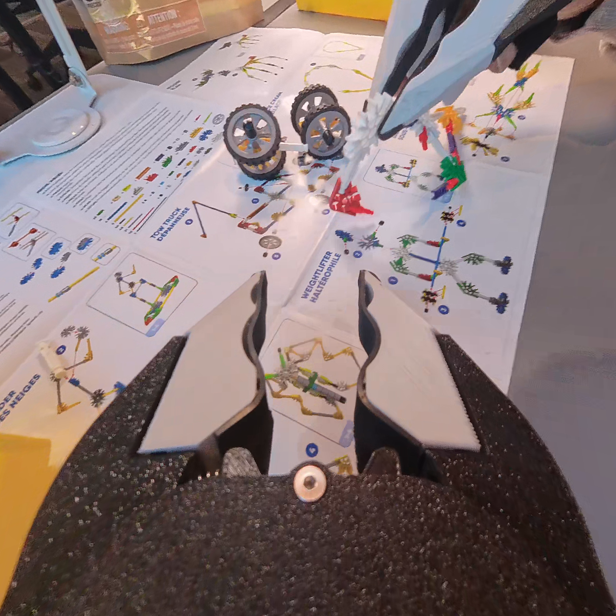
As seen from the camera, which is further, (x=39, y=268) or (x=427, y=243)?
(x=39, y=268)

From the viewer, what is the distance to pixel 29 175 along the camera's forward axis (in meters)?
0.293

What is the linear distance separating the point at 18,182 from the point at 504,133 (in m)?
0.469

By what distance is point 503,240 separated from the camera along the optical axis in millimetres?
200

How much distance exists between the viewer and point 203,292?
0.210 metres

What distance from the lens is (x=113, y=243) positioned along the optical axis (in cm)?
24.4

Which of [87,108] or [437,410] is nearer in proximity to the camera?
[437,410]

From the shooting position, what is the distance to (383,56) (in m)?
0.159

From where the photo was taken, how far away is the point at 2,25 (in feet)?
4.011

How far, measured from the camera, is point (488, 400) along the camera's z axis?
71 mm

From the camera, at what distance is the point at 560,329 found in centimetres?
16.8

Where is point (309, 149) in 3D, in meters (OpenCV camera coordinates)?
(0.001, -0.140, 0.247)

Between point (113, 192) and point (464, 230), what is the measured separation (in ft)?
1.021

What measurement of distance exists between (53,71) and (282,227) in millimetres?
1938

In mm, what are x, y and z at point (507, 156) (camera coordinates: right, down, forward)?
(172, -130, 235)

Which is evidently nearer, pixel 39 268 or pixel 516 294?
pixel 516 294

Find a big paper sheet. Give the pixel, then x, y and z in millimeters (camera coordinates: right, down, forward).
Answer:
(185, 172), at (-117, -131, 273)

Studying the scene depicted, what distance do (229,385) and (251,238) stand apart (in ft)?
0.564
